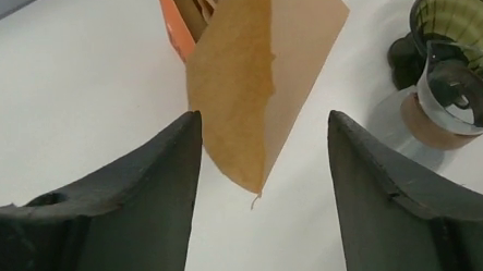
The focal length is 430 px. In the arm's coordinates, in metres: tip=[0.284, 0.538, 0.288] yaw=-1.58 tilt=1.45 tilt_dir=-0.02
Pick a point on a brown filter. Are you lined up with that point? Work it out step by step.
Brown filter: at (255, 62)
Where the gripper would land, going straight down: (244, 251)
Offset right in the picture ≈ -0.002 m
Offset up in the picture ≈ 0.028 m
Picture right, in the arm's axes = (cos(yaw), sin(yaw)) = (cos(-1.58), sin(-1.58)) = (-0.009, -1.000)
Picture up, in the arm's axes = (-sin(yaw), cos(yaw)) = (1.000, -0.009)
Move = offset right × picture right + offset up × picture up = -0.002 × (-0.009, -1.000) + 0.028 × (1.000, -0.009) = (0.028, 0.002) m
Target = tip + move = (0.284, 0.538) + (0.028, 0.002) = (0.312, 0.540) m
Distance to move = √(0.028² + 0.002²) = 0.028 m
Lined up (within 0.02 m)? 0.028 ≥ 0.02, so no
